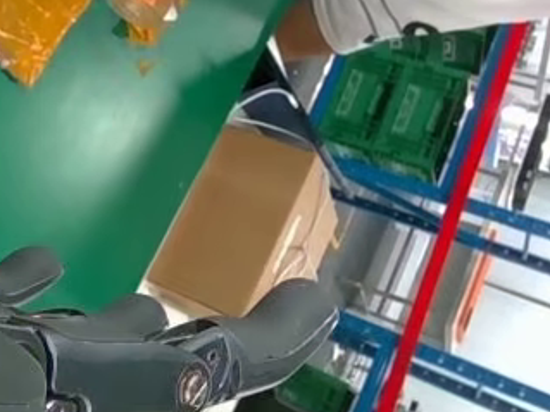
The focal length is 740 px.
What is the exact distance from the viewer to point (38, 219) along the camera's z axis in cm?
59.7

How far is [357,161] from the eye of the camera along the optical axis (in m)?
2.730

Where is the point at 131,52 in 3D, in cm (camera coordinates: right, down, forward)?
(-12.7, -13.6, 64.2)

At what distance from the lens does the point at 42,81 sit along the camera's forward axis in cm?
54.2

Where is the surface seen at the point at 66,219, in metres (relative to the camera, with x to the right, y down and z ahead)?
(-0.182, 0.013, 0.632)

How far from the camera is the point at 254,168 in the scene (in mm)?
857

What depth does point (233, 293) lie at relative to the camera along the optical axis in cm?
82.1

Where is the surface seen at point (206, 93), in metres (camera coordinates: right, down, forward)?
(-0.076, -0.121, 0.797)

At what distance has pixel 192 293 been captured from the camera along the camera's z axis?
823 millimetres

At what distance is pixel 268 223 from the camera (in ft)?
2.753

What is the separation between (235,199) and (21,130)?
1.131ft

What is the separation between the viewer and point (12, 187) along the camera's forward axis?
21.73 inches

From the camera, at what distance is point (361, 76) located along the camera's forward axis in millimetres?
2730
